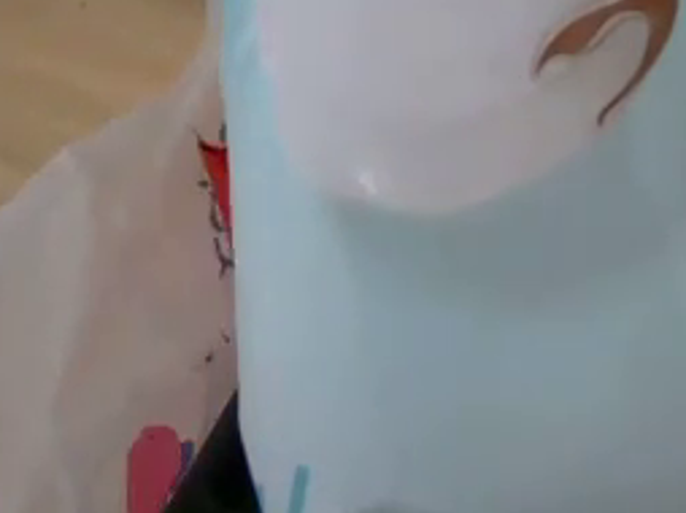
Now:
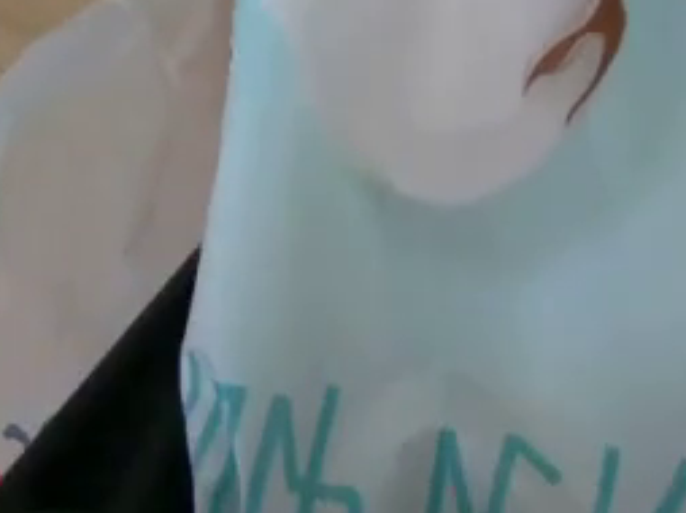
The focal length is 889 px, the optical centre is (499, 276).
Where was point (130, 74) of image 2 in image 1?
[110, 225]
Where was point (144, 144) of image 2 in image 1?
[126, 286]
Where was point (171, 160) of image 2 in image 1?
[152, 297]
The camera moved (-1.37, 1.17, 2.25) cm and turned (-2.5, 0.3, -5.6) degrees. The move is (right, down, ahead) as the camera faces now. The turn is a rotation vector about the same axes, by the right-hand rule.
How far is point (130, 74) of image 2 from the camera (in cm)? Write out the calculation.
Match in image 1: (110, 225)
Lens distortion: small
Without the rotation = (110, 225) rotated by (2.5, -0.3, 5.6) degrees = (112, 148)
Disparity in y = 148 - 74 = 74 px
Pixels from centre = 148 - 276 = -128 px
Depth = (focal length * move down - pixels from centre * move ahead) / disparity = (889 * 1.17 - (-128) * 2.25) / 74 = (1040.13 - (-288)) / 74 = 1328.13 / 74 = 17.9 cm
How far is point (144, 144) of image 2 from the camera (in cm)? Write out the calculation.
Match in image 1: (126, 286)
Lens distortion: small
Without the rotation = (126, 286) rotated by (2.5, -0.3, 5.6) degrees = (123, 210)
Disparity in y = 210 - 144 = 66 px
Pixels from centre = 210 - 276 = -66 px
Depth = (focal length * move down - pixels from centre * move ahead) / disparity = (889 * 1.17 - (-66) * 2.25) / 66 = (1040.13 - (-148.5)) / 66 = 1188.63 / 66 = 18.0 cm
